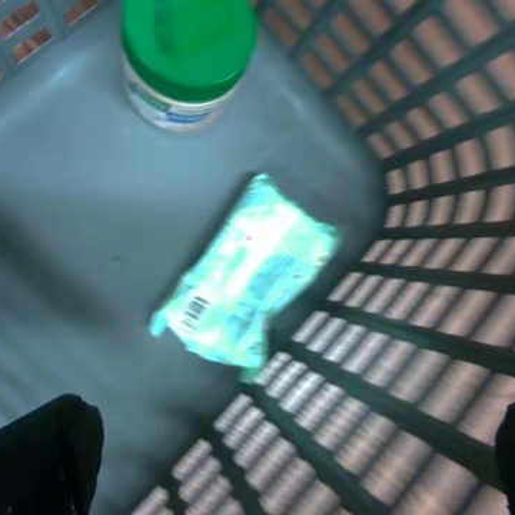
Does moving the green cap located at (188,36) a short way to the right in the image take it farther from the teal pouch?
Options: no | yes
no
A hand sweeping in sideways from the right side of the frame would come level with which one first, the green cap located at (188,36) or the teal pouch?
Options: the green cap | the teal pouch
the teal pouch
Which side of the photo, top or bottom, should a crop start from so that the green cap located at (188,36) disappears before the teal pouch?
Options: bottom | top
top
